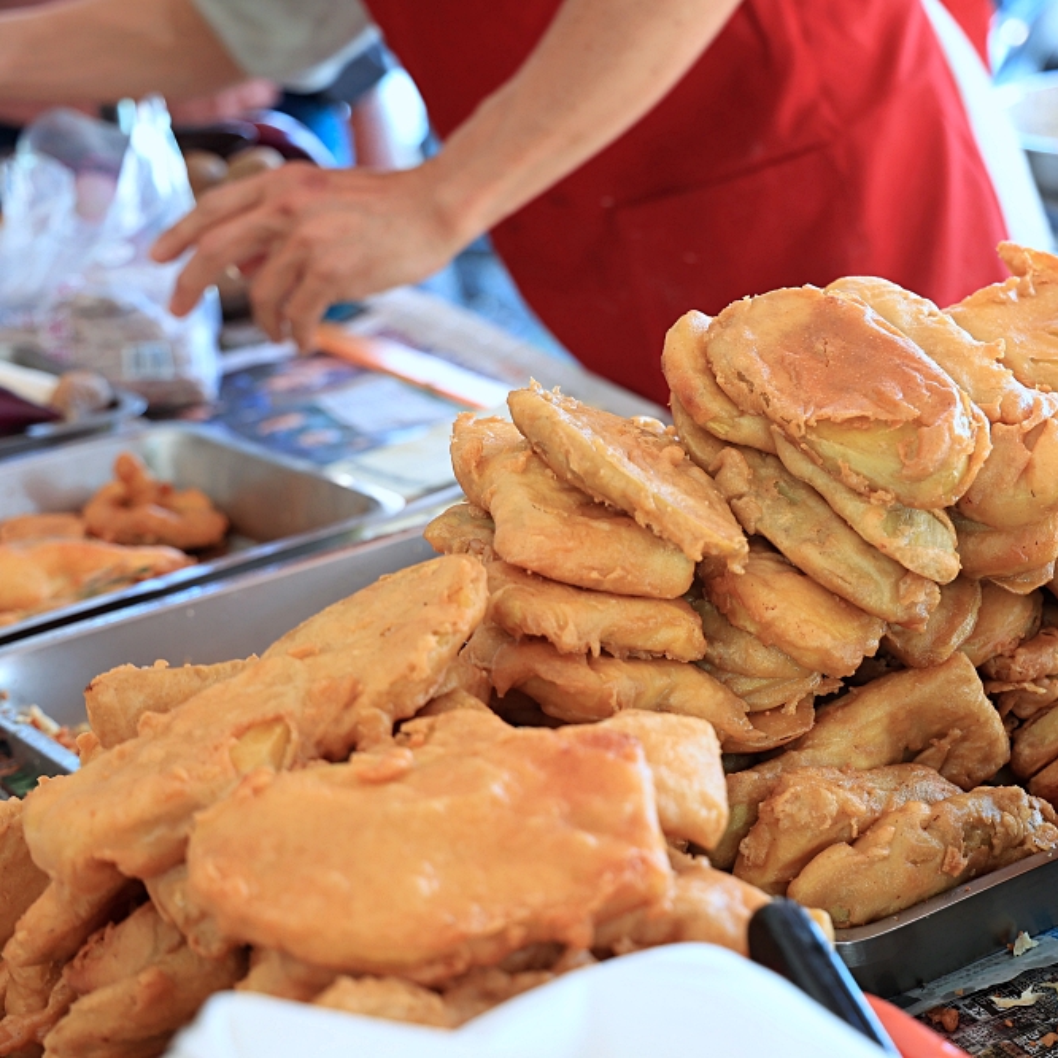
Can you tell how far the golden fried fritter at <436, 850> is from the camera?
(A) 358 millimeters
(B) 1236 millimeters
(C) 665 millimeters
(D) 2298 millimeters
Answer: (C) 665 millimeters
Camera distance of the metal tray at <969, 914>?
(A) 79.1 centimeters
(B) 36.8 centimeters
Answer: (A) 79.1 centimeters
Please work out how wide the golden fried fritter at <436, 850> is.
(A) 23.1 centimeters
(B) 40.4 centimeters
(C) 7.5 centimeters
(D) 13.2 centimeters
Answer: (C) 7.5 centimeters
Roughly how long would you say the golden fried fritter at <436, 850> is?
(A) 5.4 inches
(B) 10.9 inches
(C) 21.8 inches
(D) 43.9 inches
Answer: (A) 5.4 inches
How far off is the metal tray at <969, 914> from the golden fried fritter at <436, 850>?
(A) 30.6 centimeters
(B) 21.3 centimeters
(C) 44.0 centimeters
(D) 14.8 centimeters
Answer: (B) 21.3 centimeters
